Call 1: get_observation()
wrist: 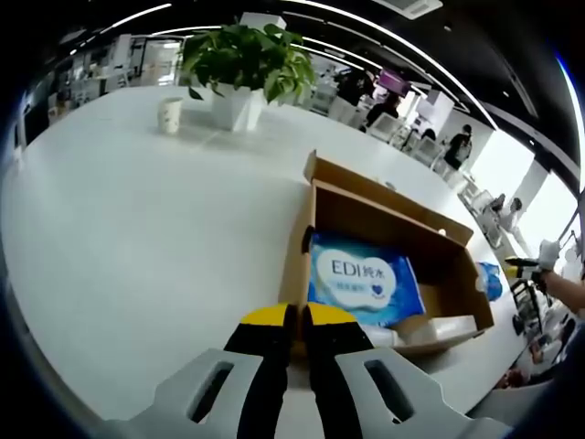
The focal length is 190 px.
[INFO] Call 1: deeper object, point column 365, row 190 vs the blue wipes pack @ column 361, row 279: Point column 365, row 190.
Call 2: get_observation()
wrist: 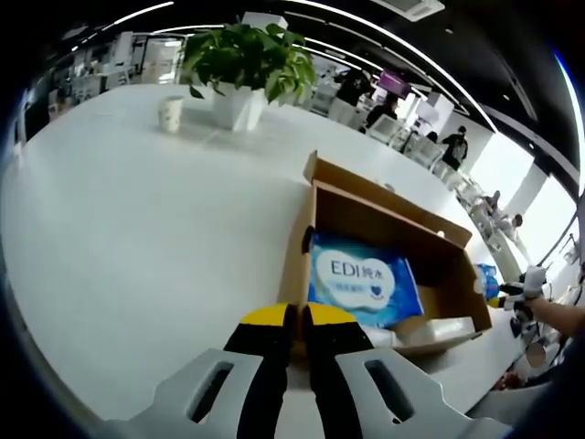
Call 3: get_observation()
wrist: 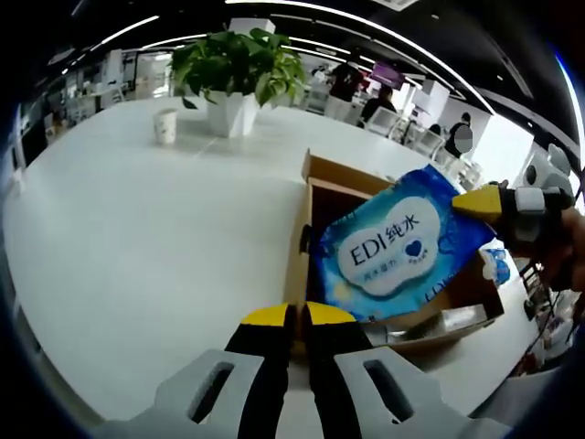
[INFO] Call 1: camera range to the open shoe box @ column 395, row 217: 0.220 meters.
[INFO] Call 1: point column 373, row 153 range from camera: 0.712 meters.
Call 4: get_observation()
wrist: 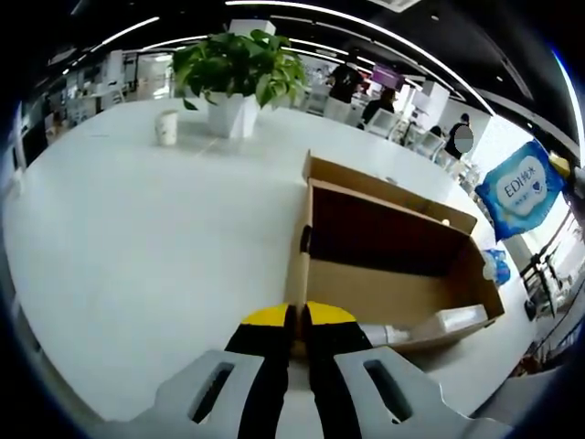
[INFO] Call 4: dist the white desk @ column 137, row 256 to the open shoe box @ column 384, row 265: 0.333 meters.
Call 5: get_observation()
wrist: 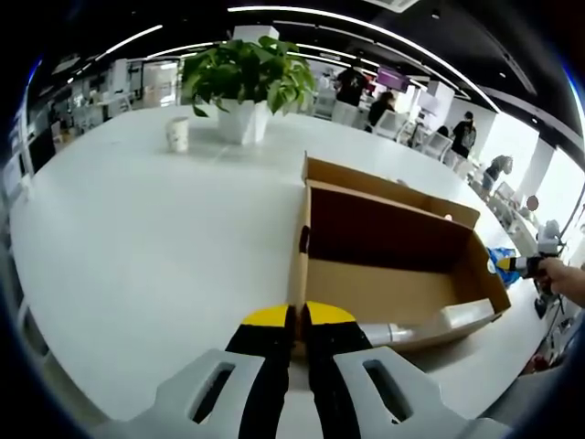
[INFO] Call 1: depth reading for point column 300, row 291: 0.117 meters.
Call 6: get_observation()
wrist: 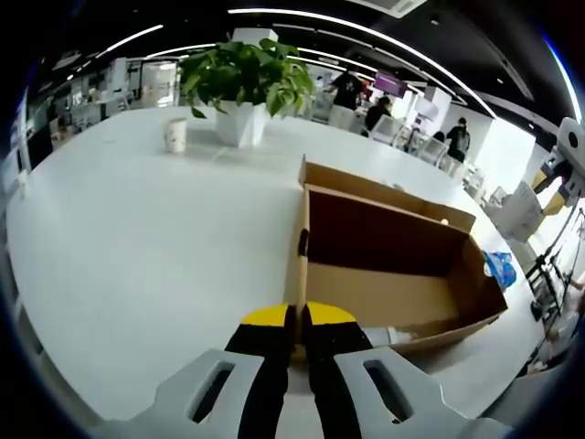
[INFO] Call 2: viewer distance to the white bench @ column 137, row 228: 0.183 meters.
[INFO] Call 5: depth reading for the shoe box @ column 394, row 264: 0.248 meters.
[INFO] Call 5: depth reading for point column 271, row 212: 0.301 meters.
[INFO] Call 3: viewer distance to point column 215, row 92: 0.346 meters.
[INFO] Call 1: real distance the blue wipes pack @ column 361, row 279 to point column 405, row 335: 0.092 meters.
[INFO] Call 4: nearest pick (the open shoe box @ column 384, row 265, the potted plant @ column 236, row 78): The open shoe box.
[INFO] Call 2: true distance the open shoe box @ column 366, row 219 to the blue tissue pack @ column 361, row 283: 0.076 meters.
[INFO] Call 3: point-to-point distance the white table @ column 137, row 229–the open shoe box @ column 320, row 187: 0.254 meters.
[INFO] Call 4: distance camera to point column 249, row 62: 0.307 meters.
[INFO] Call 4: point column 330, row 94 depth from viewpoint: 2.361 meters.
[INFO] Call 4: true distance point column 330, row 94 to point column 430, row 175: 2.287 meters.
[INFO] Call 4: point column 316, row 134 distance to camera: 0.645 meters.
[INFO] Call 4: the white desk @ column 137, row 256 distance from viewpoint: 0.175 meters.
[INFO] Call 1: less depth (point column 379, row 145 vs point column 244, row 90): Point column 244, row 90.
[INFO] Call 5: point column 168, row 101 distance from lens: 3.087 meters.
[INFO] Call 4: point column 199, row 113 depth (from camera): 0.608 meters.
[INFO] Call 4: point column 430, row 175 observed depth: 0.726 meters.
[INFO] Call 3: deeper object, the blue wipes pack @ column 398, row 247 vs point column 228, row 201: Point column 228, row 201.
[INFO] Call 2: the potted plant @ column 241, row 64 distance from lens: 0.303 meters.
